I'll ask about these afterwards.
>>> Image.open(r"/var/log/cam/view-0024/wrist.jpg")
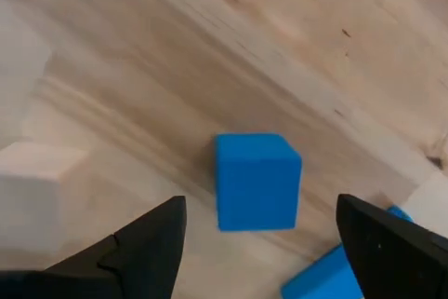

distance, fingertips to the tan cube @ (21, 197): 0.082 metres
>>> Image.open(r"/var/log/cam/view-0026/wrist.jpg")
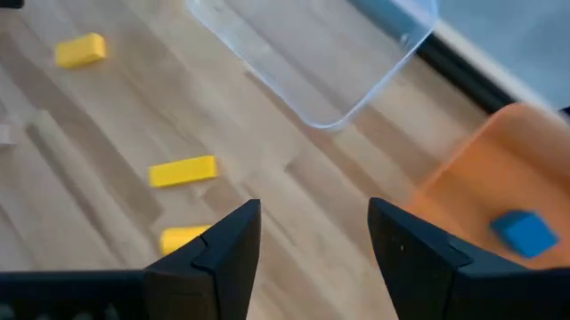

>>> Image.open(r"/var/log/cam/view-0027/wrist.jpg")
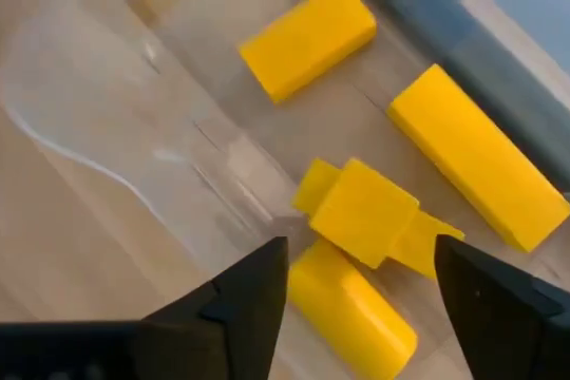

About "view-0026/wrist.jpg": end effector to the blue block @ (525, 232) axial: 0.112 metres
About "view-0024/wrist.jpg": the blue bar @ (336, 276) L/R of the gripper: right
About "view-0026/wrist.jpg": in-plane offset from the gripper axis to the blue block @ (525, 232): right 0.189 metres; down 0.087 metres
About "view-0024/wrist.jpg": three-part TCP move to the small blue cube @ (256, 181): left 0.003 metres; up 0.009 metres; forward 0.002 metres
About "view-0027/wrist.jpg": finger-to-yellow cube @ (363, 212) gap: 0.029 metres
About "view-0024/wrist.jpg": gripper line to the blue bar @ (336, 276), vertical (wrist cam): down 0.053 metres
